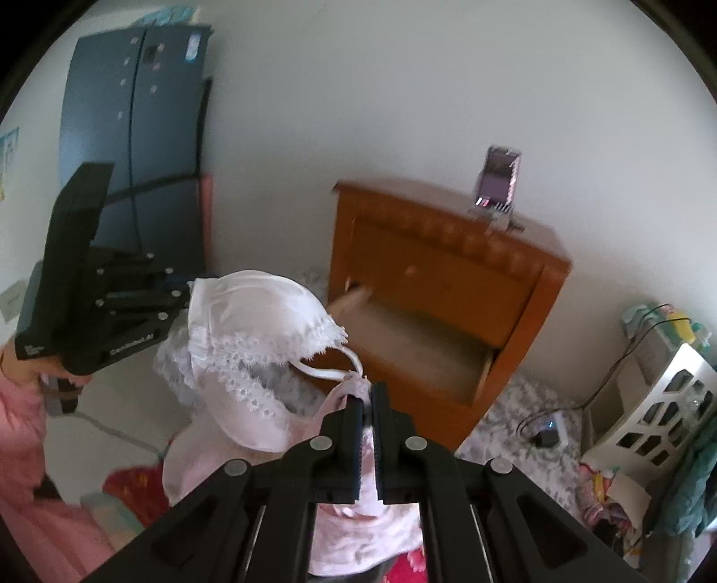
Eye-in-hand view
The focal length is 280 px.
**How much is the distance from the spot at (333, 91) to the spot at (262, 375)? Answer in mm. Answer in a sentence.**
The distance from the spot at (333, 91) to the spot at (262, 375) is 977 millimeters.

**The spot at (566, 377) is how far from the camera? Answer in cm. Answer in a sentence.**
The camera is separated from the spot at (566, 377) by 76 centimeters.

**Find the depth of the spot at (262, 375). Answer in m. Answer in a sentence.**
The spot at (262, 375) is at a depth of 0.68 meters.

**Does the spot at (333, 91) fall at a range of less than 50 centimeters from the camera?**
No

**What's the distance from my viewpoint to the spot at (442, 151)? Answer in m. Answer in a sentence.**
The spot at (442, 151) is at a depth of 0.69 meters.

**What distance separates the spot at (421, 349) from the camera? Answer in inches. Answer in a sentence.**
From where the picture was taken, the spot at (421, 349) is about 24 inches away.

